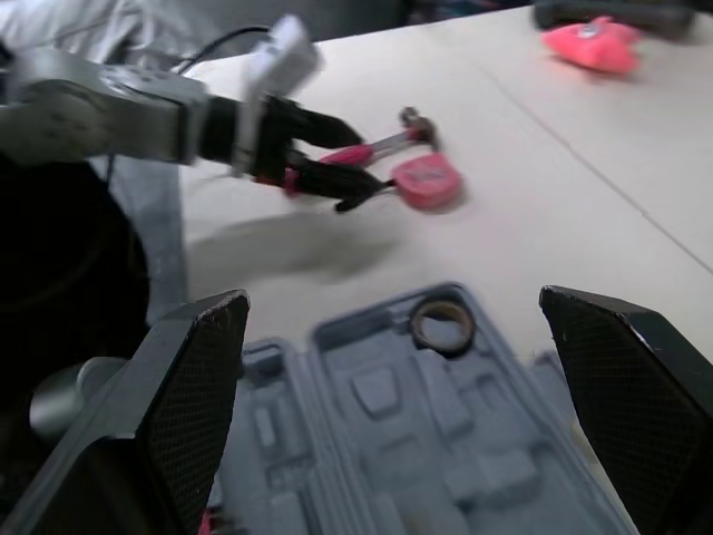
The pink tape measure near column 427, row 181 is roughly 0.057 m across.
